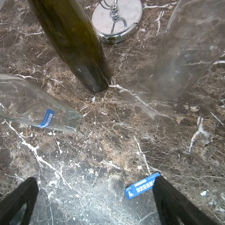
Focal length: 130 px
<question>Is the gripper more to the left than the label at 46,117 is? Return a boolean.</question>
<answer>False</answer>
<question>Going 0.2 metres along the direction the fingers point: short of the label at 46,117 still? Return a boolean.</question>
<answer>False</answer>
